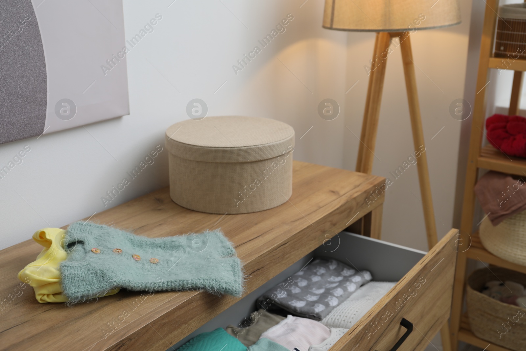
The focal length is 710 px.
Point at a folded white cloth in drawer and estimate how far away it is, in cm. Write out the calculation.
Pixel: (357, 305)
Opposite edges: (327, 326), (395, 281)
Size in pixels = √((395 − 327)² + (326 − 281)²) = 82 px
Actual size ≈ 18.0 cm
Distance from the camera = focal length × actual size ÷ size in pixels = 710 × 18.0 ÷ 82 = 155.9 cm
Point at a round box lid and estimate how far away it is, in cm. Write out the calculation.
Pixel: (230, 139)
Opposite edges: (167, 140), (293, 137)
Size in pixels = √((293 − 167)² + (140 − 137)²) = 126 px
Actual size ≈ 25.6 cm
Distance from the camera = focal length × actual size ÷ size in pixels = 710 × 25.6 ÷ 126 = 144.3 cm
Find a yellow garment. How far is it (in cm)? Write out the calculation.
Pixel: (49, 266)
Opposite edges: (46, 228), (51, 301)
Size in pixels = √((51 − 46)² + (301 − 228)²) = 73 px
Actual size ≈ 12.0 cm
Distance from the camera = focal length × actual size ÷ size in pixels = 710 × 12.0 ÷ 73 = 116.7 cm
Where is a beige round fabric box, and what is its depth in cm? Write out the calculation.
Pixel: (230, 164)
Opposite edges: (169, 164), (292, 163)
Size in pixels = √((292 − 169)² + (164 − 163)²) = 123 px
Actual size ≈ 24.9 cm
Distance from the camera = focal length × actual size ÷ size in pixels = 710 × 24.9 ÷ 123 = 143.7 cm
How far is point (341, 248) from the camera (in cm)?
172.8
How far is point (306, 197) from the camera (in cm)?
153.5
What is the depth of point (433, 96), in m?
1.971
